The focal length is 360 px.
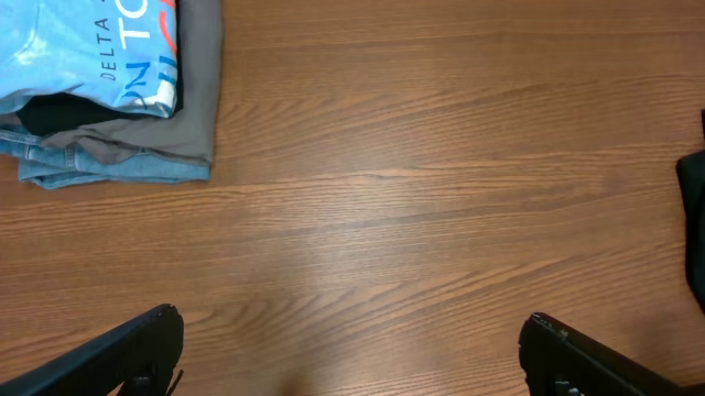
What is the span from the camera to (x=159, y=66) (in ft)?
1.344

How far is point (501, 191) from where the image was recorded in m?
0.544

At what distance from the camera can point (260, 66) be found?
1.767ft

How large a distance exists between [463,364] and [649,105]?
1.791 ft

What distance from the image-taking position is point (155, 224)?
47.4 cm

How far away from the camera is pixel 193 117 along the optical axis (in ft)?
1.483

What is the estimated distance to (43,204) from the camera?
0.462m

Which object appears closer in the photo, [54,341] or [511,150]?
[54,341]

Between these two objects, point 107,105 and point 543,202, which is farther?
point 543,202

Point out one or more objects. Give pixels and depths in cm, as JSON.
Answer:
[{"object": "light sky-blue T-shirt", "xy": [66, 50], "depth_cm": 39.1}, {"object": "black garment", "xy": [55, 113], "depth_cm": 39.6}]

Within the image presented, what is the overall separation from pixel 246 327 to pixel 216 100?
1.006 ft

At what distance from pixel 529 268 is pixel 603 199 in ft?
0.576

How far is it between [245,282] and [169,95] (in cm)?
25.0

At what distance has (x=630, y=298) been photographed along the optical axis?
53.4 cm

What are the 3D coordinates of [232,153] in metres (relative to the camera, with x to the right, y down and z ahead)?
(-0.171, -0.064, 0.506)

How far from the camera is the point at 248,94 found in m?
0.527

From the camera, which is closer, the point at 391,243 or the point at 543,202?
the point at 391,243

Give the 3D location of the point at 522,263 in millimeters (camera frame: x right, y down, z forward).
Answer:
(249, 96, 525)
